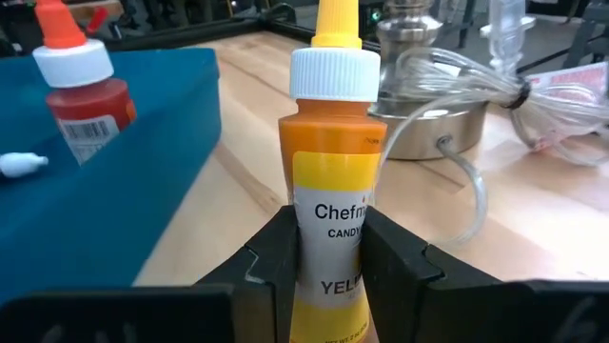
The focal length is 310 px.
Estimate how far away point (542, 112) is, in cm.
19.5
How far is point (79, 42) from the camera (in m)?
0.136
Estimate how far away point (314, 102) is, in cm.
8.6
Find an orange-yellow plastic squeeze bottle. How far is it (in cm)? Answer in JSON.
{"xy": [330, 136], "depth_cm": 8.3}
